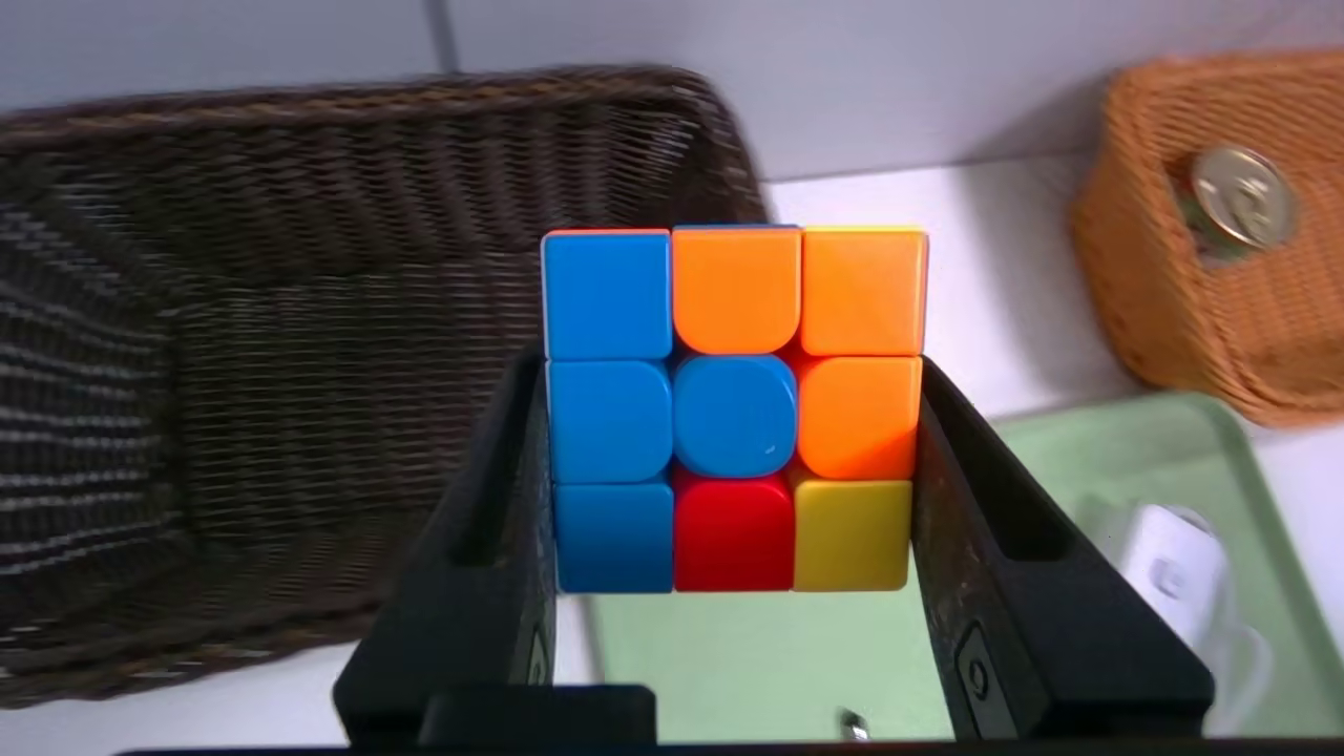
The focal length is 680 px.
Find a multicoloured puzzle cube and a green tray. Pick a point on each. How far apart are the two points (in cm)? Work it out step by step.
Multicoloured puzzle cube: at (735, 332), depth: about 10.8 cm
Green tray: at (753, 663), depth: about 32.7 cm
Difference across the image: about 14.7 cm
Depth difference = 32.7 - 10.8 = 21.9 cm
Distance = sqrt(difference across the image^2 + depth difference^2) = sqrt(14.7^2 + 21.9^2) = 26.4 cm
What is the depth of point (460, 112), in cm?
26.9
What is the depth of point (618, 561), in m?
0.114
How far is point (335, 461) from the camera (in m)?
0.317
